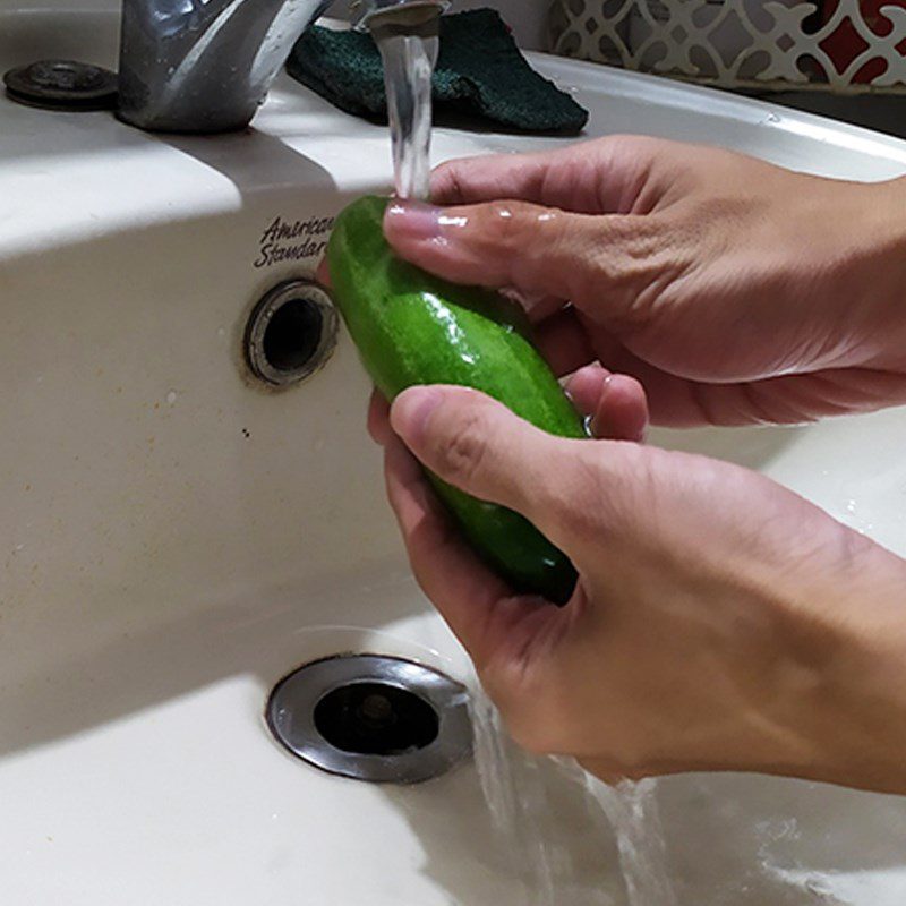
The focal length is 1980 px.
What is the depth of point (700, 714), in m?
0.505
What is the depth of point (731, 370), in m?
0.630
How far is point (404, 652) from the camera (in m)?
0.689
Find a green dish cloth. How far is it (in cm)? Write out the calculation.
Pixel: (456, 75)
Endpoints: (291, 57), (586, 111)
Size in pixels = √((586 − 291)² + (111 − 57)²) = 300 px
Physical size ≈ 11.5 cm
Depth = focal length × physical size / size in pixels = 1980 × 11.5 / 300 = 75.9 cm
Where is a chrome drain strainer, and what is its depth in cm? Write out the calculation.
Pixel: (372, 718)
Endpoints: (267, 704), (471, 729)
Size in pixels = √((471 − 267)² + (729 − 704)²) = 206 px
Physical size ≈ 6.8 cm
Depth = focal length × physical size / size in pixels = 1980 × 6.8 / 206 = 65.4 cm
